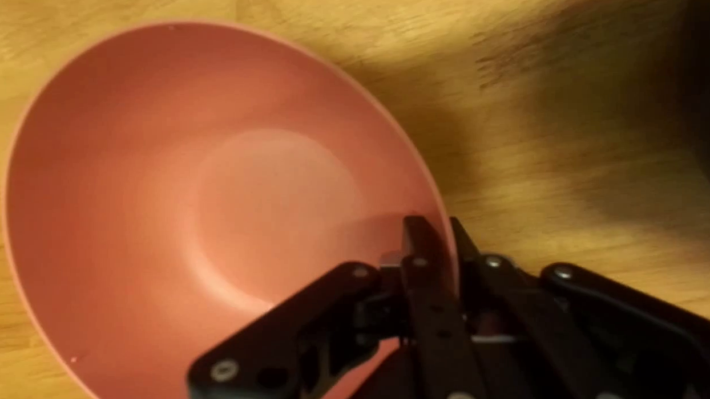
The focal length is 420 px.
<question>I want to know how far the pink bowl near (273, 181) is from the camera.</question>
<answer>It's 20.5cm away.</answer>
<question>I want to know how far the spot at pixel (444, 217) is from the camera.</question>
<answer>It's 13.8cm away.</answer>
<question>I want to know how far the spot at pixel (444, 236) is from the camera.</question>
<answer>It's 14.2cm away.</answer>
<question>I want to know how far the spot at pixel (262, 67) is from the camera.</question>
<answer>It's 16.1cm away.</answer>
